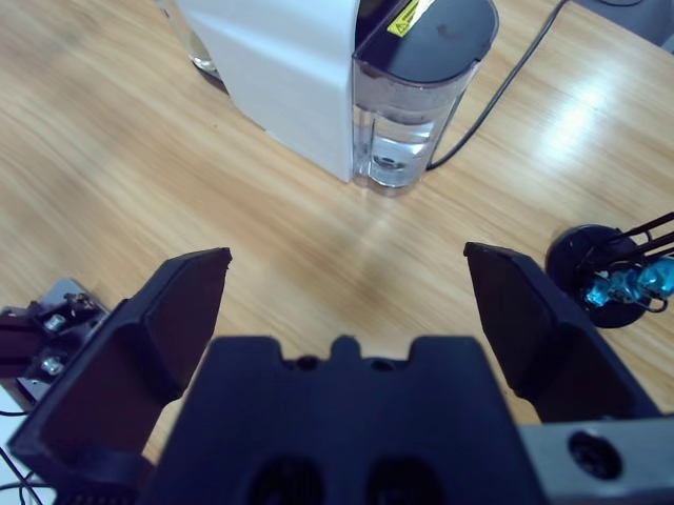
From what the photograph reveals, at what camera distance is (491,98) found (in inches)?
15.31

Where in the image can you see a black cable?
(506, 84)

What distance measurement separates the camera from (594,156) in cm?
36.6

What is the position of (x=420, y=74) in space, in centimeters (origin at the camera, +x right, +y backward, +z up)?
(4.8, -19.9, 12.3)

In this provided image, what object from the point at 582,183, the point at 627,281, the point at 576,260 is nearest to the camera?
the point at 627,281

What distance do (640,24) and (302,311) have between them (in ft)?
6.925

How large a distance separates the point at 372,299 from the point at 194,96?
1.134ft

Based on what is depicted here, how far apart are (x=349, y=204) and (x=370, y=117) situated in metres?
0.123

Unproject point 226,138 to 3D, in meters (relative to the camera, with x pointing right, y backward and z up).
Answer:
(-0.146, -0.385, 0.159)

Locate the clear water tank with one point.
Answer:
(405, 110)

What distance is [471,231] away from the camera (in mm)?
349

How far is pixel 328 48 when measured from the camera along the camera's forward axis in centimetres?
20.9

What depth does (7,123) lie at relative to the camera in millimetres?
401

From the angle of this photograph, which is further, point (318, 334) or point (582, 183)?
point (582, 183)

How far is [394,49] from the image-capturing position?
0.669ft

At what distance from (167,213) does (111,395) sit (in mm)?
342

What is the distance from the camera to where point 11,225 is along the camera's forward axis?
36.5 centimetres

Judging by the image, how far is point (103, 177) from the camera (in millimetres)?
376

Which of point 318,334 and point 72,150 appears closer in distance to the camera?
point 318,334
